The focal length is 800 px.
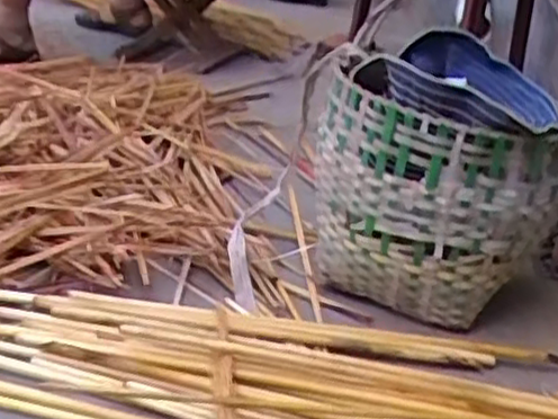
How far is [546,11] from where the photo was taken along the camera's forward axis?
1.548 m

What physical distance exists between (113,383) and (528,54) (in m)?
1.164

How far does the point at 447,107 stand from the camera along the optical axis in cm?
80.6

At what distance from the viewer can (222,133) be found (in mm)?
1402

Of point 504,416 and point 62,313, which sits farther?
point 62,313

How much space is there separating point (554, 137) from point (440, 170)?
0.130 m

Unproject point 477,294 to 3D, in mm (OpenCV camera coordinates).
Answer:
(223, 95, 888)

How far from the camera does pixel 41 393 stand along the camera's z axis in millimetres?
714

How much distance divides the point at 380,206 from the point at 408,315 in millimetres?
147

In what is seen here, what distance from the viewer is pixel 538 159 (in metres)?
0.825

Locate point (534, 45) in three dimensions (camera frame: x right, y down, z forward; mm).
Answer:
(508, -325, 1569)

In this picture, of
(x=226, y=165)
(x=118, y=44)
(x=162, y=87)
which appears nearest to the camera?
(x=226, y=165)

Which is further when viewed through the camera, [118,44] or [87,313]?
[118,44]

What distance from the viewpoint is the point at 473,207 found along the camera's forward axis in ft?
2.697

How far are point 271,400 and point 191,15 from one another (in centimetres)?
159.4

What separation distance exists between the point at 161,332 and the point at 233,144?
619 mm

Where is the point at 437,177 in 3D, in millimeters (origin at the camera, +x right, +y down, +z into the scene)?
(163, -33, 817)

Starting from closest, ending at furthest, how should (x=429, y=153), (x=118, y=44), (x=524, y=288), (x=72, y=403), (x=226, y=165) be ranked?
(x=72, y=403), (x=429, y=153), (x=524, y=288), (x=226, y=165), (x=118, y=44)

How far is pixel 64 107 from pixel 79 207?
1.176 ft

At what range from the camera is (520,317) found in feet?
3.222

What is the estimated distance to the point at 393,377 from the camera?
775 millimetres

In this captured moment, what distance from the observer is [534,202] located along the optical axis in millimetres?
847

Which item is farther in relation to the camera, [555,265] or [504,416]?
[555,265]
